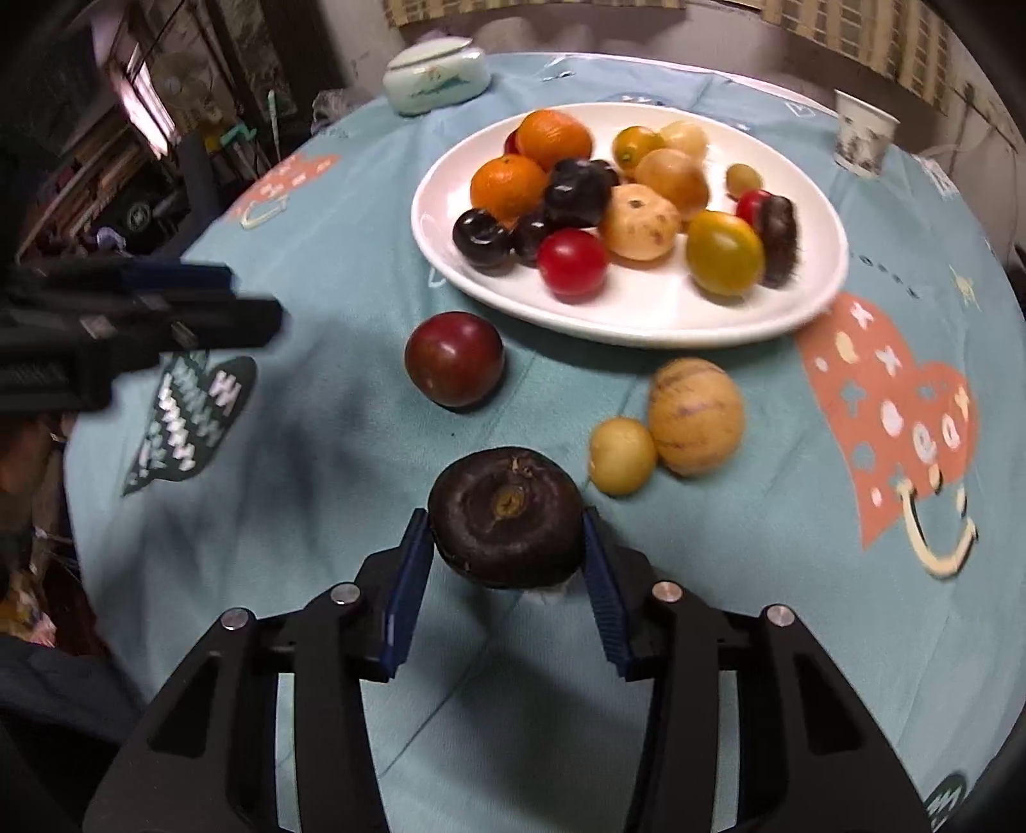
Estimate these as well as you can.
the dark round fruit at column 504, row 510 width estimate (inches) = 1.7
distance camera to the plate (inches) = 6.7
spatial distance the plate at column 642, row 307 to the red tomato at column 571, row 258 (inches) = 1.6
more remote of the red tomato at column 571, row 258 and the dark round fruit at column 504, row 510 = red tomato
